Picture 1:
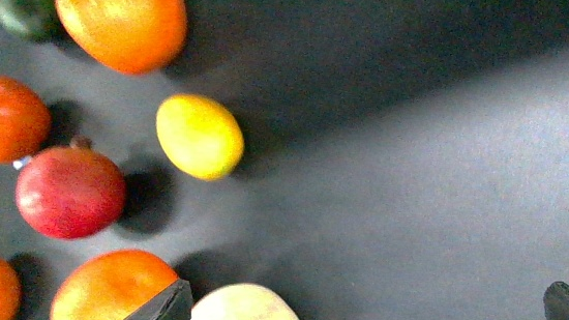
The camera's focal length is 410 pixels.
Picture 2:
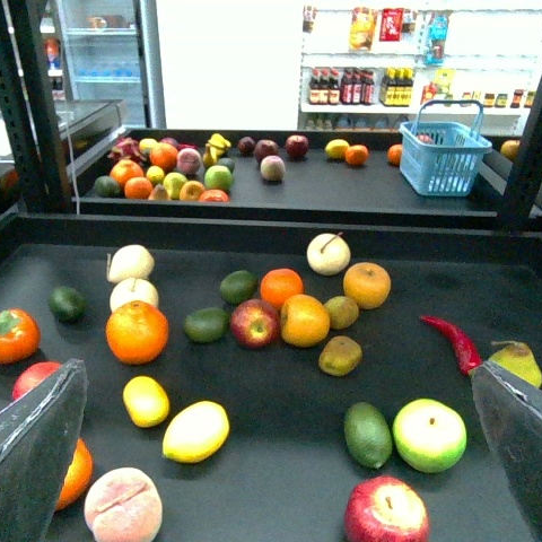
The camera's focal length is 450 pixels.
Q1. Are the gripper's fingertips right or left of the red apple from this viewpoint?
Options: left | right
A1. left

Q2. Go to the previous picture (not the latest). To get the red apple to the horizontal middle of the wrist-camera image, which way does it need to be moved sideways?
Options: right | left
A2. right

